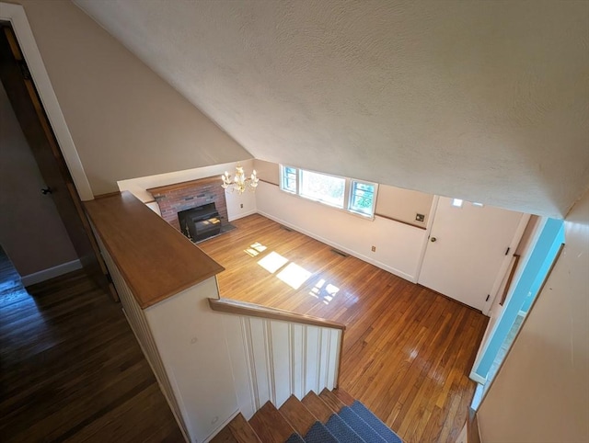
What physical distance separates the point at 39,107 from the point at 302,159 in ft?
7.24

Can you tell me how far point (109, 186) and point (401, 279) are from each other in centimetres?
418

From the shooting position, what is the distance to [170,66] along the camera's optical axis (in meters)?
1.83

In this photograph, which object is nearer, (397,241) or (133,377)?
(133,377)

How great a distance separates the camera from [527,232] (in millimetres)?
2557

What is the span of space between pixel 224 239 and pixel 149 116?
3.37m

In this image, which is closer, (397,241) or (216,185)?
(397,241)

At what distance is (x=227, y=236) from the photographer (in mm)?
5281

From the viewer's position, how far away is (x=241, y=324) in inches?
44.8

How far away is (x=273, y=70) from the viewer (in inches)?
52.2

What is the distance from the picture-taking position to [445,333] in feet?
9.60

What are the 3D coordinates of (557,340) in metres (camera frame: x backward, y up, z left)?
(-0.71, -0.38, -0.84)

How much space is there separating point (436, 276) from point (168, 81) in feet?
14.0

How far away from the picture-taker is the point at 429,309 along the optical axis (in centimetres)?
328

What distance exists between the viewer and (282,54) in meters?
1.16

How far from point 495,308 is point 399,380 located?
5.02 ft

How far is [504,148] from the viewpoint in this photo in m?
1.09

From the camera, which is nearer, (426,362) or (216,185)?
(426,362)

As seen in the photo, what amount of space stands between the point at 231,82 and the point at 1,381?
2505mm

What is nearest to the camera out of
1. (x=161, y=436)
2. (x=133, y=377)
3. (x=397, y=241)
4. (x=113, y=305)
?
(x=161, y=436)

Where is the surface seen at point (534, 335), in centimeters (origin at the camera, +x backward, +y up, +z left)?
(-98, -50, -105)

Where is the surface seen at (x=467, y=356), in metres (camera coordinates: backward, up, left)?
(-2.64, -1.59, -2.04)

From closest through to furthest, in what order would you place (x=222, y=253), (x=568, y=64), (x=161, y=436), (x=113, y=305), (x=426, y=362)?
1. (x=568, y=64)
2. (x=161, y=436)
3. (x=113, y=305)
4. (x=426, y=362)
5. (x=222, y=253)
